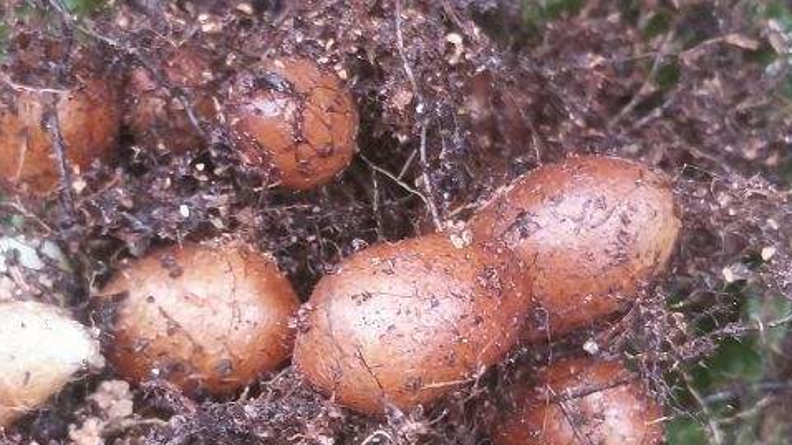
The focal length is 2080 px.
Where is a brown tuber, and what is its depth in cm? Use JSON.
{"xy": [410, 321], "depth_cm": 18.0}
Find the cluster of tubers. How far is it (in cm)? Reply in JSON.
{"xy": [310, 143], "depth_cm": 19.0}
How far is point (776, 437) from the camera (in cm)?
21.0
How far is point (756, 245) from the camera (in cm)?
19.6
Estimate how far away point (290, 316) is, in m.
0.192
